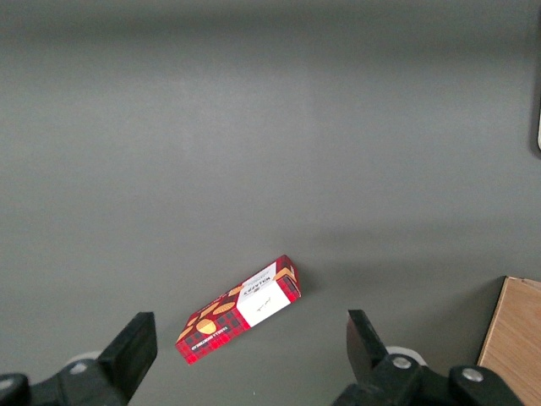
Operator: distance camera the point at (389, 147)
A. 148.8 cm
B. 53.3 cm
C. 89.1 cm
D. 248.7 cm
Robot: B
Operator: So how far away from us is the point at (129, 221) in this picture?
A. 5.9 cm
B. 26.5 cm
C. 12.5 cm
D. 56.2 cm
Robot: D
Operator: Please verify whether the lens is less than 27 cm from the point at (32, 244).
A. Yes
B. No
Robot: B
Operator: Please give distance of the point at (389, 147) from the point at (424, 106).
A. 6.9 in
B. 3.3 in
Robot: B
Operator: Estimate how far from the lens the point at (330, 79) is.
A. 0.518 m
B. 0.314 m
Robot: A
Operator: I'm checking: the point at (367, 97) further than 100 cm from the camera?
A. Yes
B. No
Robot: B
